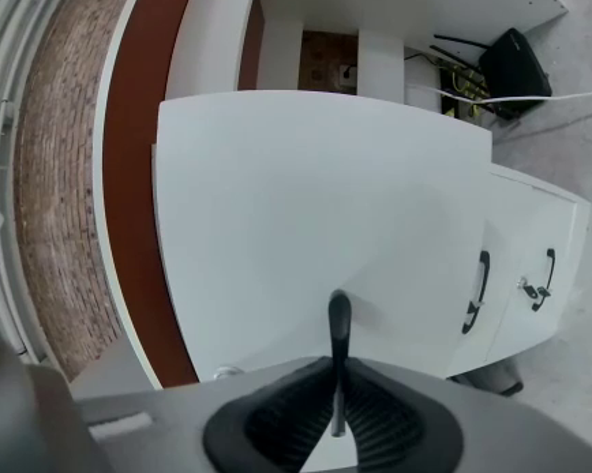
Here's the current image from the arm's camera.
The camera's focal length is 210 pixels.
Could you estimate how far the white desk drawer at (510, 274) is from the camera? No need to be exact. About 20 cm
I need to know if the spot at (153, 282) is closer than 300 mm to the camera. Yes
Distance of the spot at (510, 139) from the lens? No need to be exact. About 38 cm
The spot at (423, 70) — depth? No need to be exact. About 57 cm
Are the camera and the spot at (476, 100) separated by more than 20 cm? Yes
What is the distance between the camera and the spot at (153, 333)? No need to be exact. About 18 cm
